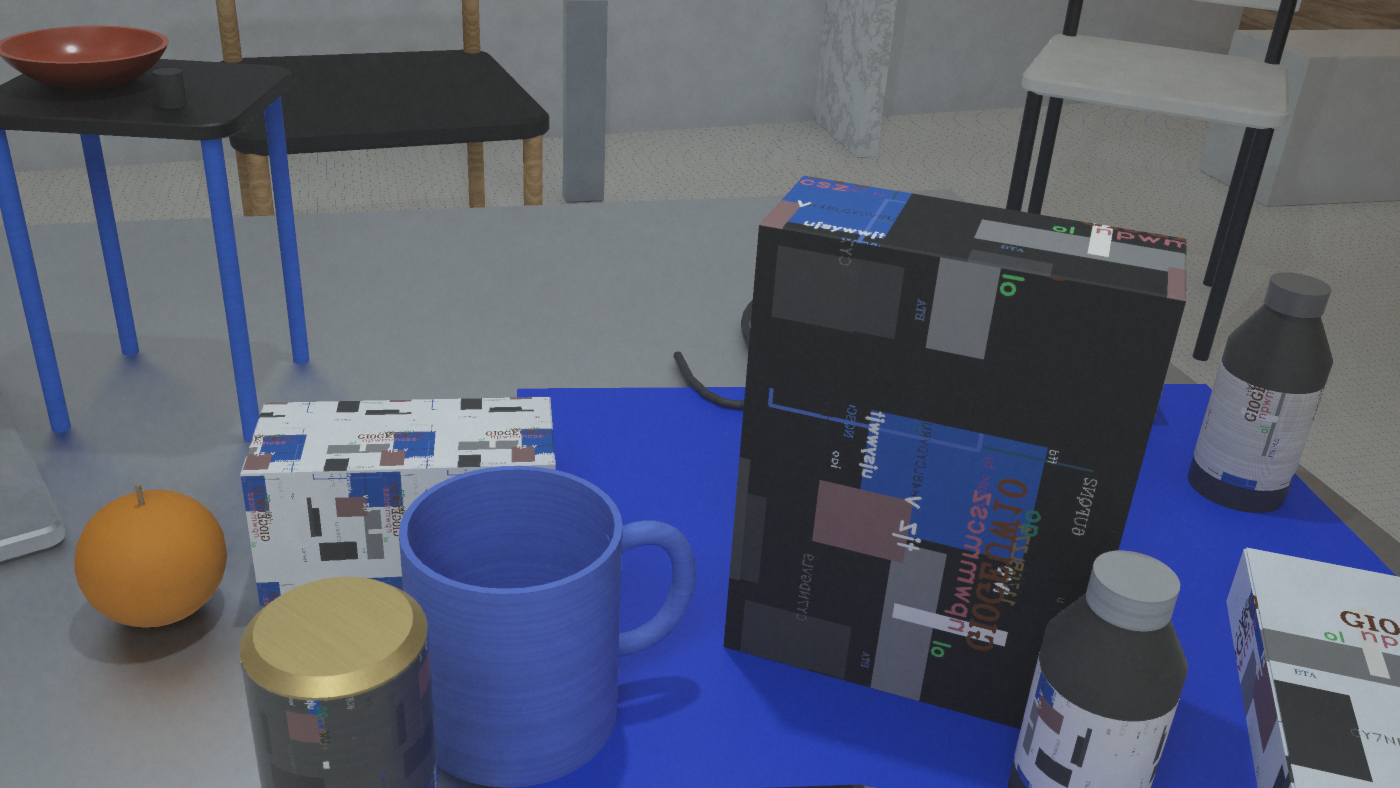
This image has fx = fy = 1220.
camera depth of the bowl located at column 83, row 50:
672 millimetres.
camera proximity the surface at column 549, row 279 vs the bottle located at column 1265, row 398:
The bottle located at column 1265, row 398.
depth to the box located at column 367, row 477:
541 millimetres.
